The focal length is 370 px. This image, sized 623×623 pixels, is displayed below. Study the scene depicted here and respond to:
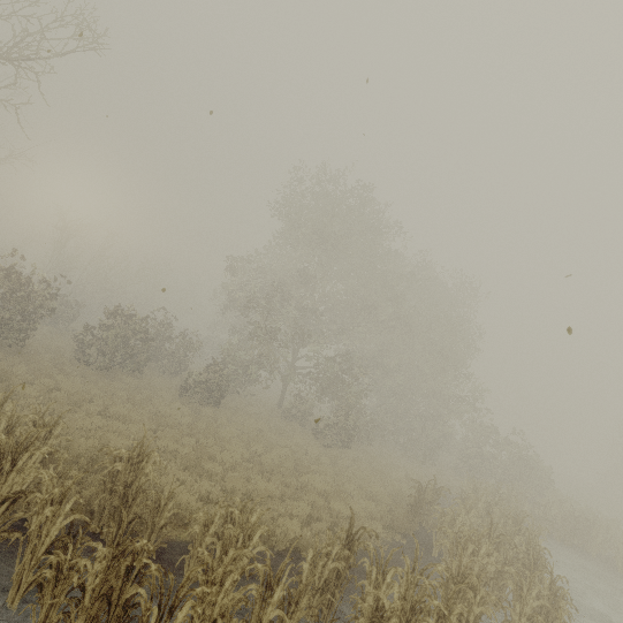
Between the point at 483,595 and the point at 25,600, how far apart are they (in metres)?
7.59

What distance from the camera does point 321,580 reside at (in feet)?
23.0

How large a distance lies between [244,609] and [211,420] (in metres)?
10.3

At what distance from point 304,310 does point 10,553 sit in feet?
62.9

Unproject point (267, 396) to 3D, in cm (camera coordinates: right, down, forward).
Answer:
(-356, 691, 3050)

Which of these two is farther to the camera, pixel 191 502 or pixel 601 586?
pixel 601 586

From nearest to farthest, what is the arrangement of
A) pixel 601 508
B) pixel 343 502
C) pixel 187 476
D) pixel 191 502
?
pixel 191 502
pixel 187 476
pixel 343 502
pixel 601 508

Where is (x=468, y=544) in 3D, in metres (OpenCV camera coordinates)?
(3.78, 5.59, 9.27)

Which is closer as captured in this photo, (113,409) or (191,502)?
(191,502)

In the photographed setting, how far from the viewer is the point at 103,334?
1851cm

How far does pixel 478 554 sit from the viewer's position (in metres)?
9.35

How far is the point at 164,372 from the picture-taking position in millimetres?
23901

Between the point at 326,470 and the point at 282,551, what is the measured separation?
20.0 feet

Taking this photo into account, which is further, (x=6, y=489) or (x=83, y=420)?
(x=83, y=420)

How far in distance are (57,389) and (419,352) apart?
22819 millimetres

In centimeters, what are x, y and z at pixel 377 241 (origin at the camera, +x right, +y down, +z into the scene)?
(461, -494, 2559)

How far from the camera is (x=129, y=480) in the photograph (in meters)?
7.22

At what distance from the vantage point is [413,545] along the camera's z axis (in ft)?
40.4

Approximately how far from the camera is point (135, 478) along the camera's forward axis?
715cm

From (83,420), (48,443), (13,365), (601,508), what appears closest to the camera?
(48,443)

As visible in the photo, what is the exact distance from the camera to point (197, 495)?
923 centimetres

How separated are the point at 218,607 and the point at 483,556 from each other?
25.2 ft

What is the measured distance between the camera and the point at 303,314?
969 inches
